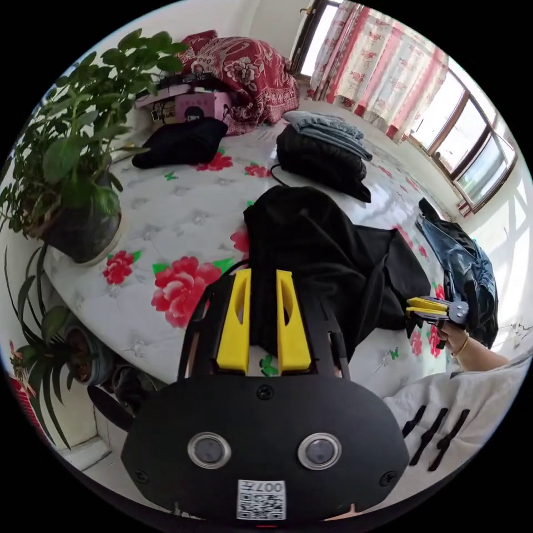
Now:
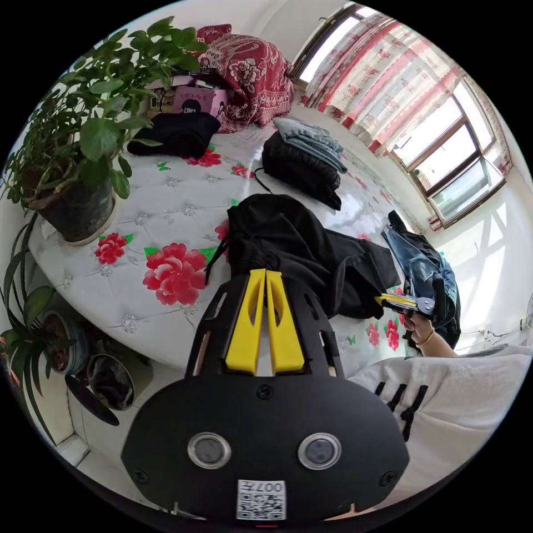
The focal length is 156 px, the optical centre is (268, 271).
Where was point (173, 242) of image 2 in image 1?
[183, 256]
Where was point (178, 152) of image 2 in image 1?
[185, 160]
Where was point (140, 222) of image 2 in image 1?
[148, 237]
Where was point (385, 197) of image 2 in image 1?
[412, 185]
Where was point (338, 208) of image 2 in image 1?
[368, 200]
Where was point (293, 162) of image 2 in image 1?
[311, 154]
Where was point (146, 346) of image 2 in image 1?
[158, 372]
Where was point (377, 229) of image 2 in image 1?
[410, 220]
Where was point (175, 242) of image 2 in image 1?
[185, 255]
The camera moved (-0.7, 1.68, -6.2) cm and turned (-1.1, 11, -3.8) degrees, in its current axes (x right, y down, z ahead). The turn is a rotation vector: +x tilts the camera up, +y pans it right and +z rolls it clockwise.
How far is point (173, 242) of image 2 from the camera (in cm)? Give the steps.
Match in image 1: (183, 256)
Lens distortion: too large to triangulate
Depth ≈ 31.8 cm
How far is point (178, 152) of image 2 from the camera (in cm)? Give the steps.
Match in image 1: (185, 160)
Lens distortion: too large to triangulate
Depth ≈ 39.8 cm
